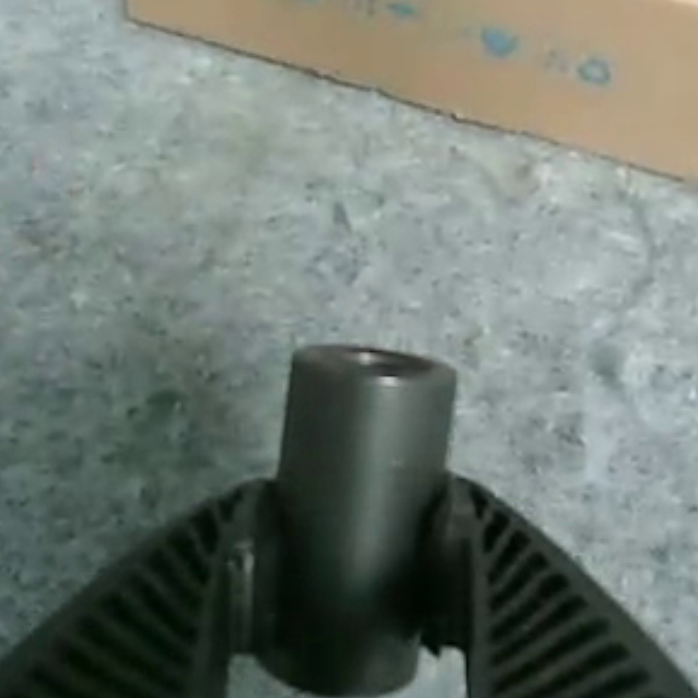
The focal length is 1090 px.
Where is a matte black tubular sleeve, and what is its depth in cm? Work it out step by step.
Position in the image: (370, 414)
Edges: (270, 510), (420, 533)
Size in pixels = √((420 - 270)² + (533 - 510)²) = 152 px
Actual size ≈ 1.7 cm
Depth = focal length × actual size / size in pixels = 1090 × 1.7 / 152 = 12.2 cm
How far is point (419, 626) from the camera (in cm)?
12.4
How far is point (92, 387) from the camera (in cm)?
21.3
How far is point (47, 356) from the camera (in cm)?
21.5
